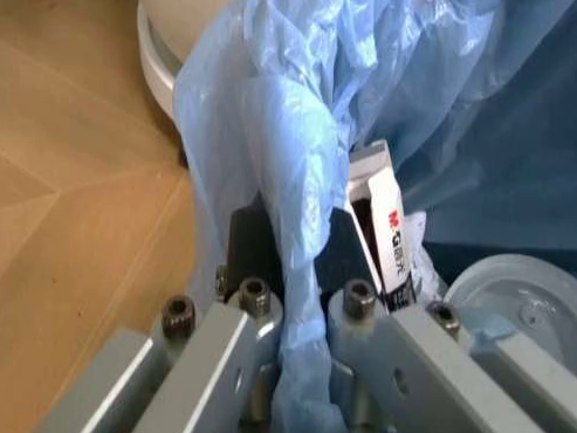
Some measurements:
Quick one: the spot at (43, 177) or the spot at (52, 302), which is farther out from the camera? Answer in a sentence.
Depth comparison of the spot at (52, 302) and the spot at (43, 177): the farther is the spot at (43, 177).
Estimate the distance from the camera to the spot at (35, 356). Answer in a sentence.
From the viewpoint of this photo, the spot at (35, 356) is 412 mm away.
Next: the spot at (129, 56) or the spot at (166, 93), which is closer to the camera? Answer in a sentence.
When the spot at (129, 56) and the spot at (166, 93) are compared by distance to the camera, the closer is the spot at (166, 93).
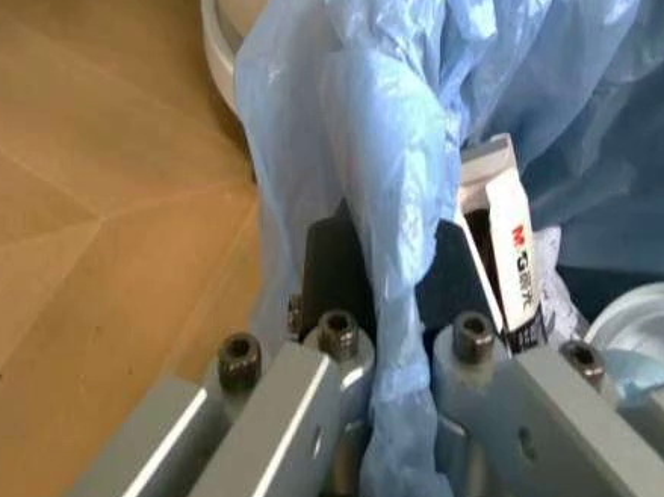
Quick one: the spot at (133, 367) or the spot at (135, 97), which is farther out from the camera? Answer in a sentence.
Depth comparison of the spot at (135, 97) and the spot at (133, 367): the farther is the spot at (135, 97).
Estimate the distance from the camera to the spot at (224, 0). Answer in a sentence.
From the viewpoint of this photo, the spot at (224, 0) is 459 mm away.
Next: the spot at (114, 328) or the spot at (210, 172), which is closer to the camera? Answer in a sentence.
When the spot at (114, 328) and the spot at (210, 172) are compared by distance to the camera, the closer is the spot at (114, 328).
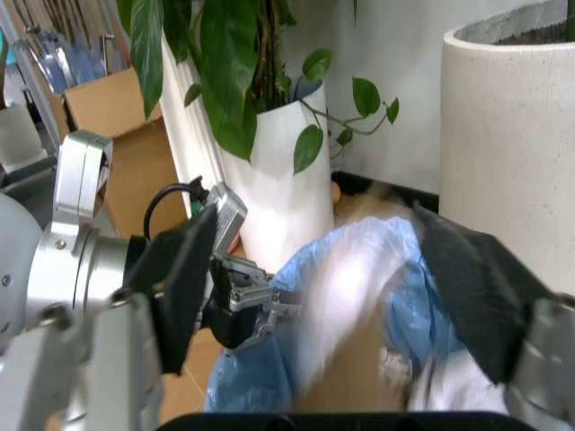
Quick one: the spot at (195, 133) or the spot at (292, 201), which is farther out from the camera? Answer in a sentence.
Depth comparison of the spot at (292, 201) and the spot at (195, 133): the farther is the spot at (195, 133).
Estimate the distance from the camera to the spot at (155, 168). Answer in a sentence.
From the viewpoint of this photo, the spot at (155, 168) is 1260 mm away.
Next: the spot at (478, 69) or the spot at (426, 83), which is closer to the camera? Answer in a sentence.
When the spot at (478, 69) and the spot at (426, 83) are compared by distance to the camera, the closer is the spot at (478, 69).
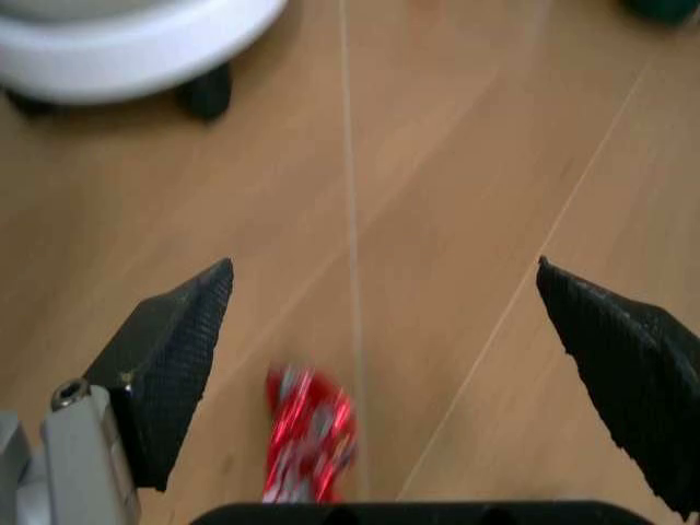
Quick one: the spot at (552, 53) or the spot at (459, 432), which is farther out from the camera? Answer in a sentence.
Depth comparison of the spot at (459, 432) and the spot at (552, 53): the farther is the spot at (552, 53).
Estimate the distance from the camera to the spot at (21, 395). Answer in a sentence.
From the viewpoint of this photo, the spot at (21, 395) is 288 mm away.
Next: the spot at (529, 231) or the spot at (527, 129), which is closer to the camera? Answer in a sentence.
When the spot at (529, 231) and the spot at (527, 129) are compared by distance to the camera, the closer is the spot at (529, 231).
